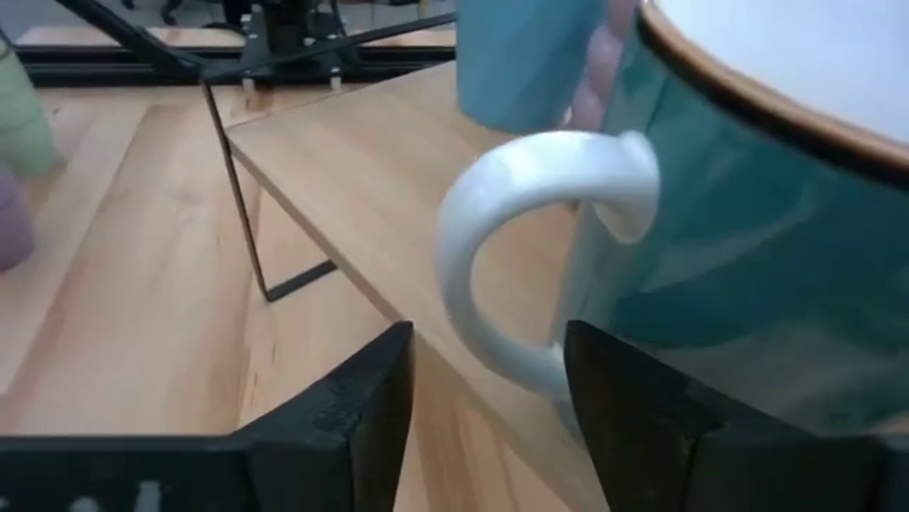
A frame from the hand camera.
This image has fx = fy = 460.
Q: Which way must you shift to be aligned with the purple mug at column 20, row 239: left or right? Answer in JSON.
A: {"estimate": "left"}
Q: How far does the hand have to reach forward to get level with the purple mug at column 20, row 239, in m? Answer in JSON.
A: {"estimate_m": 0.236}
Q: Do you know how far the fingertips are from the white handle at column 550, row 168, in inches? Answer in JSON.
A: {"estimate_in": 1.8}
